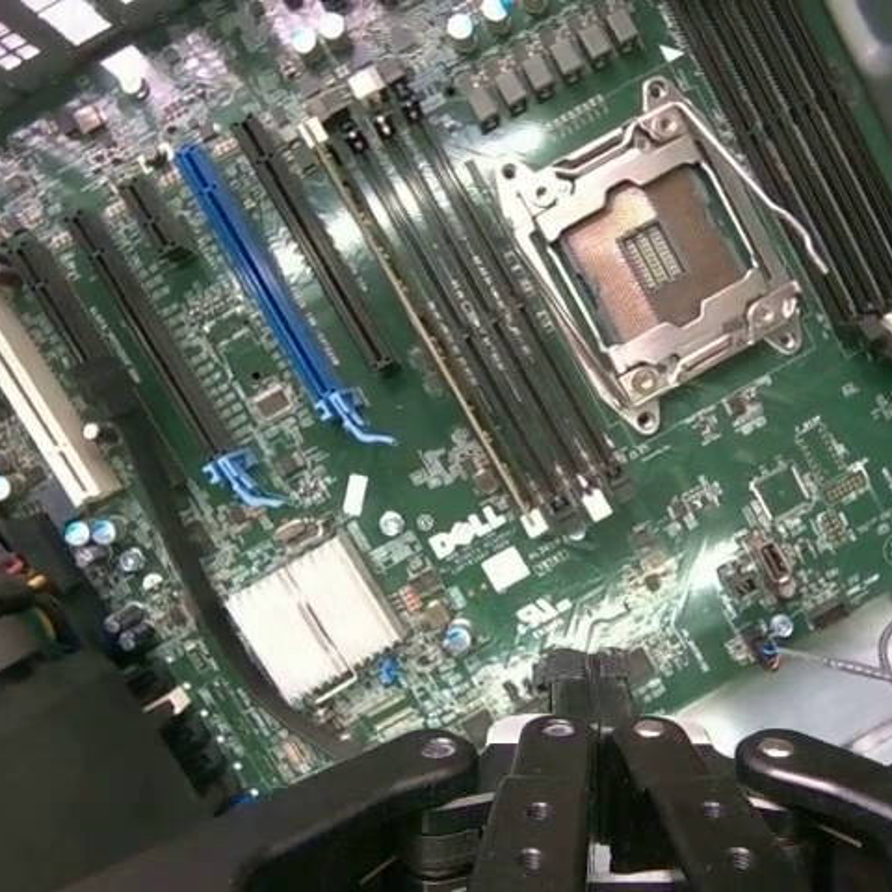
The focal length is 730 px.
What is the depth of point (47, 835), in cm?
17.5
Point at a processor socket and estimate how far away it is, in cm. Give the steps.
Pixel: (653, 259)
Edge pixels: (589, 143), (714, 364)
Apparent size = sqrt((714 - 589)^2 + (364 - 143)^2) = 254 px
Real size ≈ 8.4 cm
Depth = focal length * real size / apparent size = 730 * 8.4 / 254 = 24.1 cm
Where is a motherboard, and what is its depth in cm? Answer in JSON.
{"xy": [413, 354], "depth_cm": 24.5}
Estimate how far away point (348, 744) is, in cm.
25.3
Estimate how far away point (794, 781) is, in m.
0.096
